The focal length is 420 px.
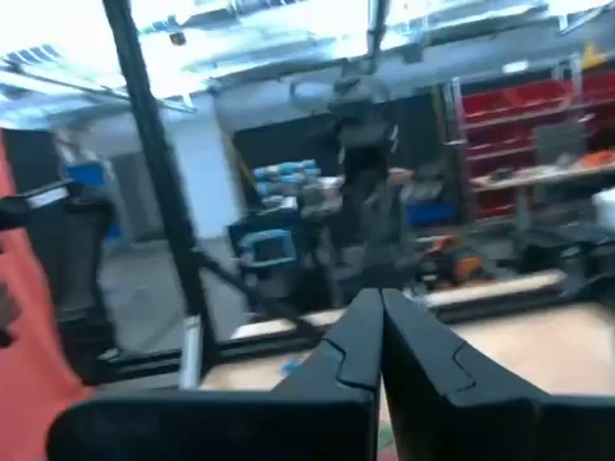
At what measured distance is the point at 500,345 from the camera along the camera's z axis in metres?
0.650

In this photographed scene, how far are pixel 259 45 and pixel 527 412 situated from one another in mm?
5217

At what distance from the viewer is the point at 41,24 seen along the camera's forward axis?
154.06 inches

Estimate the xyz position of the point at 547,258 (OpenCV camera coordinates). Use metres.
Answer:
(1.290, 0.148, 2.105)

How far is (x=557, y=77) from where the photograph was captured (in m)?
3.877

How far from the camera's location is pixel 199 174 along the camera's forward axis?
5.000m

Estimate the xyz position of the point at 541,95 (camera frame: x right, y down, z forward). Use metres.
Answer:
(2.315, -1.340, 3.887)

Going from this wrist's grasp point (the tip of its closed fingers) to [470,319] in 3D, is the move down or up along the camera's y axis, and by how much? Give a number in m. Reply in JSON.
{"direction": "down", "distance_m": 0.148}

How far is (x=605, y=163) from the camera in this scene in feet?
9.525

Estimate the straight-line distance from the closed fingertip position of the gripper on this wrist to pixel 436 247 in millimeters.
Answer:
2265

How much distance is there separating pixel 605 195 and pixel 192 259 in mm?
2736

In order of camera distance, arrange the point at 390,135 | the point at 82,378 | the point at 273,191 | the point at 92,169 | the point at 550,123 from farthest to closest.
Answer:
the point at 92,169
the point at 550,123
the point at 273,191
the point at 82,378
the point at 390,135

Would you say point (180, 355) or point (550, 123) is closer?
point (180, 355)

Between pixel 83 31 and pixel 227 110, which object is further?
pixel 227 110

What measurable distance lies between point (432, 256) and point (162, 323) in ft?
8.391

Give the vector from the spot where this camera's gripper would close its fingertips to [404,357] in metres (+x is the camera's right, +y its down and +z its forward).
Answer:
(-0.002, 0.005, -0.030)

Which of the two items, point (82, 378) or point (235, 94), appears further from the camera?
point (235, 94)

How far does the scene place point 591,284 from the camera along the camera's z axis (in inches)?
27.93

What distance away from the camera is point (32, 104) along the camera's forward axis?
4.448m

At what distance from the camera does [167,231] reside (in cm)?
77.9

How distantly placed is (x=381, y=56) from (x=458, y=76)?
2.923 ft

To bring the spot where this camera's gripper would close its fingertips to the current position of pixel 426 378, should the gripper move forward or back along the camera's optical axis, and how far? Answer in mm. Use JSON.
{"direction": "back", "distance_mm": 43}

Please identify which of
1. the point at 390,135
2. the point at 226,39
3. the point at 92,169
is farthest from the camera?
the point at 226,39

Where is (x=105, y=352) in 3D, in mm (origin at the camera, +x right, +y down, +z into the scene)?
(-406, 248, 872)

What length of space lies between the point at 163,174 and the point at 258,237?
205.9 cm

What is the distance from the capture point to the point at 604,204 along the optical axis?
244.7 centimetres

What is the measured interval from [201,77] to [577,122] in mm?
3966
